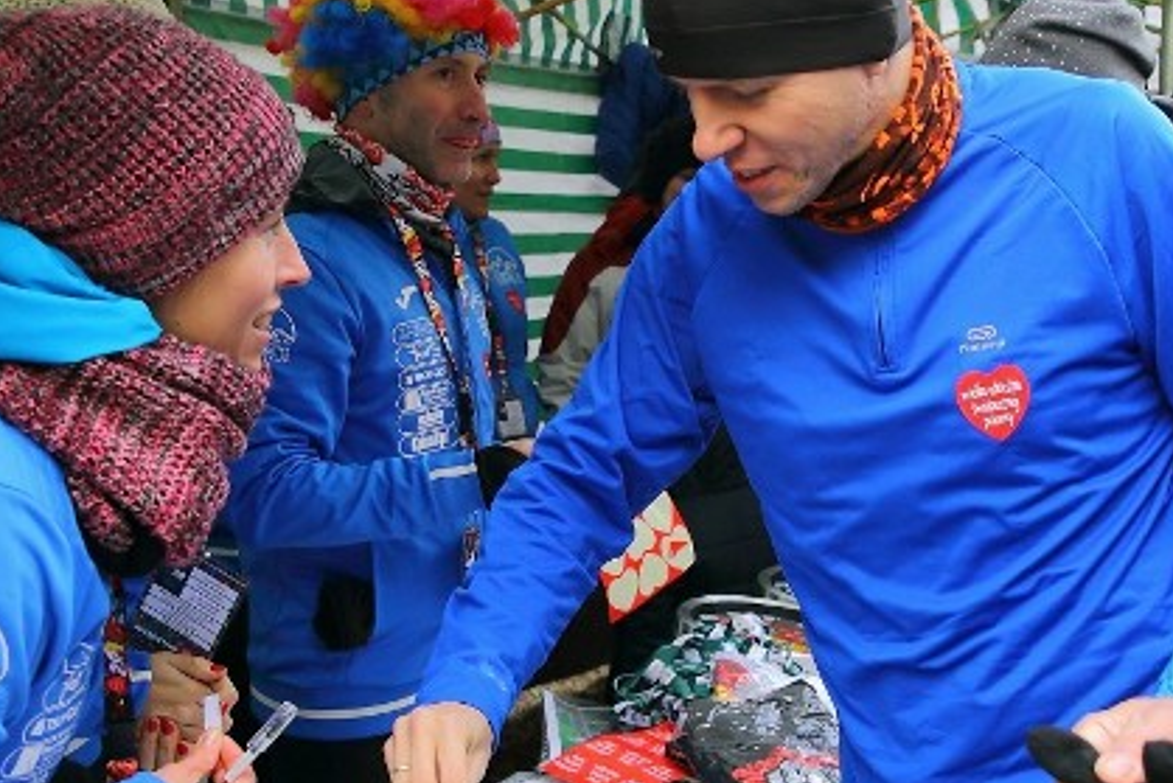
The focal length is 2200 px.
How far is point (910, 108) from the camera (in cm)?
157.4
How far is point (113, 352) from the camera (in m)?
1.356
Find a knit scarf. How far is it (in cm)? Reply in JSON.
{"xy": [127, 439], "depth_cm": 133.8}
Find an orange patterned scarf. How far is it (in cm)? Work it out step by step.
Location: (899, 147)
Edge pixels: (848, 231), (952, 60)
Apparent span = √((952 − 848)² + (231 − 60)²) = 200 px
Physical span ≈ 14.5 cm
Depth = focal length × physical span ÷ apparent span = 2200 × 14.5 ÷ 200 = 159.5 cm
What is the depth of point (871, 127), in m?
1.575
